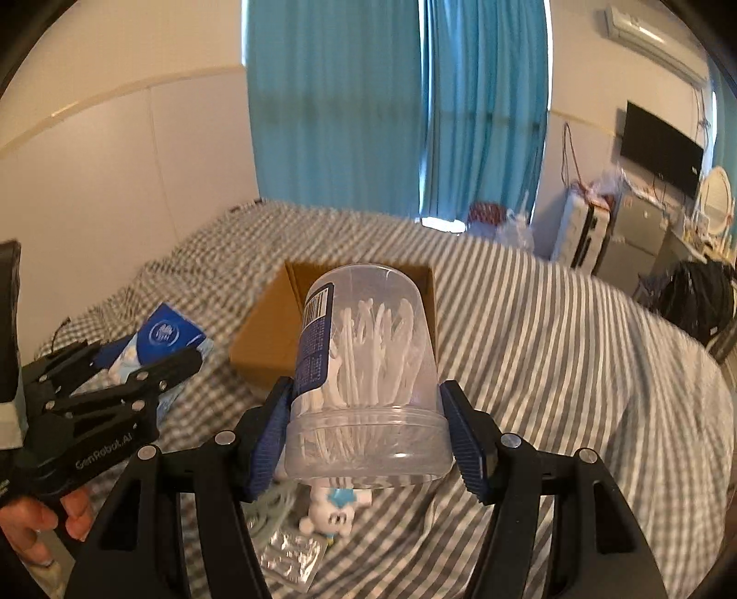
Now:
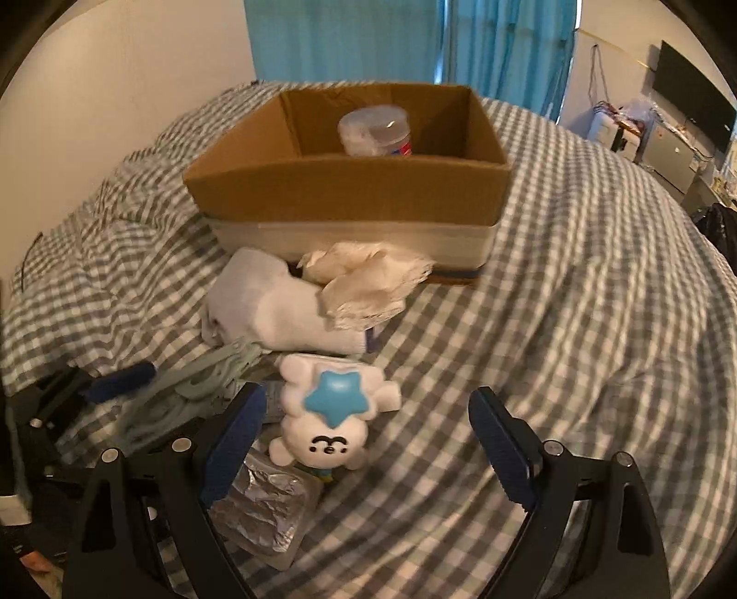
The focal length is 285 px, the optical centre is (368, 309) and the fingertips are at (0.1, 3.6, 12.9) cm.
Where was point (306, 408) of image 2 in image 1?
[327, 499]
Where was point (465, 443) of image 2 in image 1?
[410, 522]
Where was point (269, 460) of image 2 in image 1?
[297, 530]
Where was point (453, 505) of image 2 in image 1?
[402, 555]
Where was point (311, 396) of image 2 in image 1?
[330, 495]
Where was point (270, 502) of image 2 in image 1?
[296, 553]
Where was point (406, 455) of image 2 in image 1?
[375, 528]
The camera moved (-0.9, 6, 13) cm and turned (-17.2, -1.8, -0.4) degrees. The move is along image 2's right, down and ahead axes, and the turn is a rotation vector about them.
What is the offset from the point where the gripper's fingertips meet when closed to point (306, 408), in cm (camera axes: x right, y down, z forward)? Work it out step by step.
In image 1: (327, 499)
Lens distortion: too large to triangulate
Depth by eye ≈ 13.0 cm
Right of the camera ≈ -3.0 cm
Down from the camera ≈ 4.8 cm
Offset = (right, down, depth) - fingertips = (-3.0, 4.8, 13.0) - (0.1, 3.6, 12.9) = (-3.1, 1.2, 0.1) cm
Between the fingers? maybe
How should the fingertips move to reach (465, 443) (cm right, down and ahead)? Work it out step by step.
In image 1: (410, 522)
Lens distortion: noticeable, but triangulation still works here
Without the rotation = (410, 522) rotated by (17.2, 1.8, 0.4) degrees = (411, 411)
Parallax in x = 411 - 465 = -54 px
Pixels from centre = 411 - 368 = 43 px
Depth = (focal length · move right - pixels from centre · move ahead) / parallax = (285 · (-0.9) - 43 · 13) / (-54) = (-256.5 - 559) / (-54) = -815.5 / (-54) = 15.1 cm
Right of the camera ≈ 5.8 cm
Down from the camera ≈ 8.1 cm
Offset = (right, down, depth) - fingertips = (5.8, 8.1, 15.1) - (0.1, 3.6, 12.9) = (5.7, 4.5, 2.2) cm
Between the fingers? no
